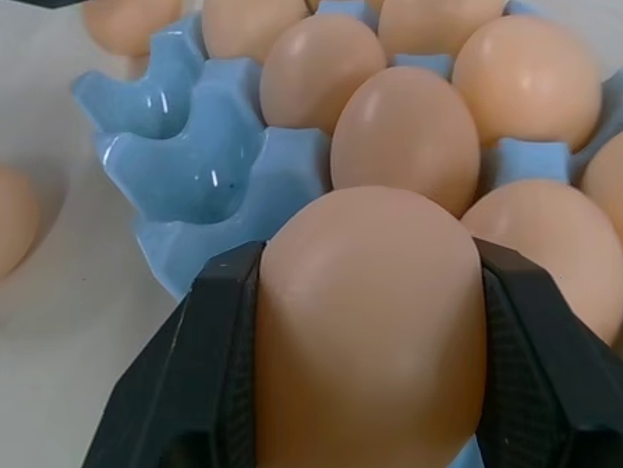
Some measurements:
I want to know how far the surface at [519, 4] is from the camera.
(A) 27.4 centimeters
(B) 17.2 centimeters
B
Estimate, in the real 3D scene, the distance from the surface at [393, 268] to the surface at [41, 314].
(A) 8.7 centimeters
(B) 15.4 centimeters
B
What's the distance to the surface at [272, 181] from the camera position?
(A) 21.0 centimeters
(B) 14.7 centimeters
B
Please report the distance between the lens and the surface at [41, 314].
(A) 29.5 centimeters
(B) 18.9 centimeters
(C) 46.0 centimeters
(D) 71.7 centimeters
B
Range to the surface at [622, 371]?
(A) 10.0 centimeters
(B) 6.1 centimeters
B
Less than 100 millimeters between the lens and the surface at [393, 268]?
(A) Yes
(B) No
A
